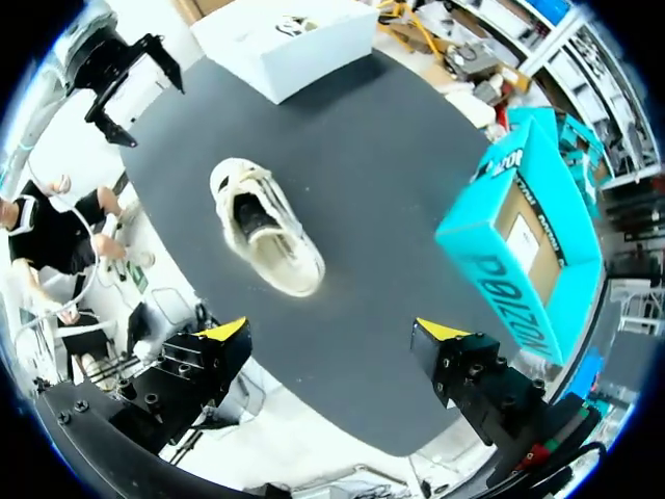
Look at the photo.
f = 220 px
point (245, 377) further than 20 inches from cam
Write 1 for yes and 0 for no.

1

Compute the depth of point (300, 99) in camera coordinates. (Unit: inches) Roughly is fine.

15 inches.

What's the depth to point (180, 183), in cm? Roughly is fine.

36 centimeters.

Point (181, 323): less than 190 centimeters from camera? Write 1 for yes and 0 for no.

1

